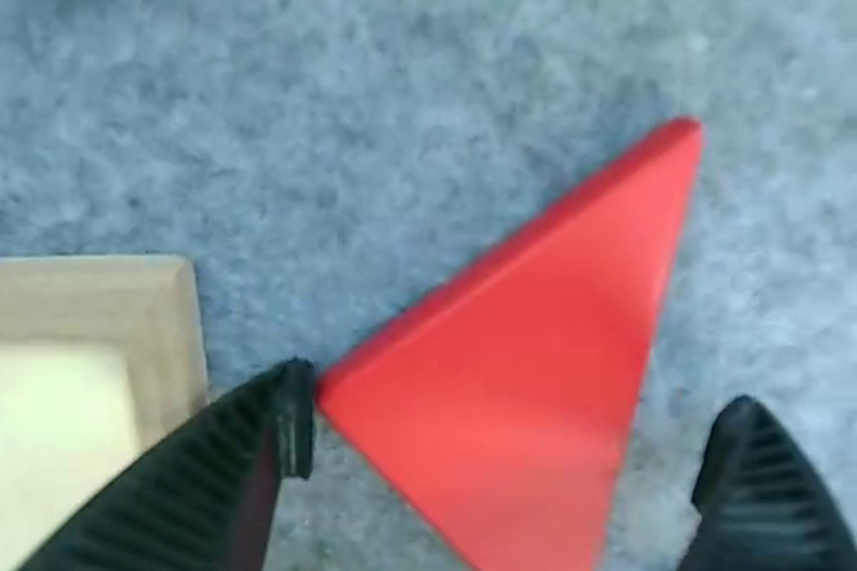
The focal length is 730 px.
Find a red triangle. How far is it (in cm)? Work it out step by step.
Pixel: (489, 401)
Opposite edges: (395, 320), (639, 381)
Size in pixels = sqrt((639 - 395)**2 + (381 - 320)**2) = 252 px
Real size ~ 3.7 cm
Depth = focal length * real size / size in pixels = 730 * 3.7 / 252 = 10.7 cm
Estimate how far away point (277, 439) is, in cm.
10.7
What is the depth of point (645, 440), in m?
0.122
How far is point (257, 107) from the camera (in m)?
0.106
